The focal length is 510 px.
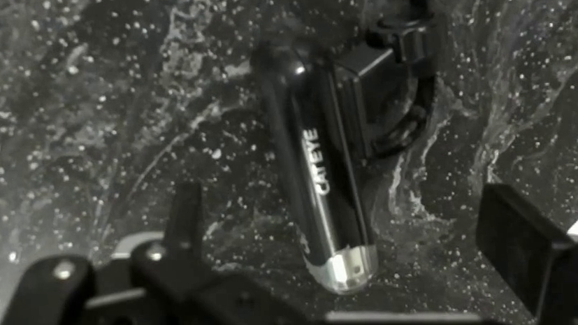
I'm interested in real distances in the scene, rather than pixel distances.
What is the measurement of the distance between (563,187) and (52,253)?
0.197 meters

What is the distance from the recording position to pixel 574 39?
0.609ft

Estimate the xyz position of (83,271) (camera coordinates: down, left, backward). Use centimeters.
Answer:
(2.3, 4.3, -10.4)

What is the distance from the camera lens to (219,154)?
175 mm

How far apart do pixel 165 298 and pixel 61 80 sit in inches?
3.45

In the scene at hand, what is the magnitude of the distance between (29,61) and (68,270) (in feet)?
0.256

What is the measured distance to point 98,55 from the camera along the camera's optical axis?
0.153 meters

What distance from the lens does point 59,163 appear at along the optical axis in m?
0.165

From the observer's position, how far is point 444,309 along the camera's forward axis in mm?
229

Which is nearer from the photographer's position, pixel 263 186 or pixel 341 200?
pixel 341 200

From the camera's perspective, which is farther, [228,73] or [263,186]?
[263,186]

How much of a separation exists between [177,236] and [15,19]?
8.3 centimetres

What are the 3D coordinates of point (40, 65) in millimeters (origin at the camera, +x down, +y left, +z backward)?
(-30, 76, -150)

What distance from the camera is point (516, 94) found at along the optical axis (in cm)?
19.0

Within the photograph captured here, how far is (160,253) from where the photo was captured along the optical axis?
0.113 meters

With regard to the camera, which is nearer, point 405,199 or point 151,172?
point 151,172

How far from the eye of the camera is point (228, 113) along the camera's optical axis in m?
0.170
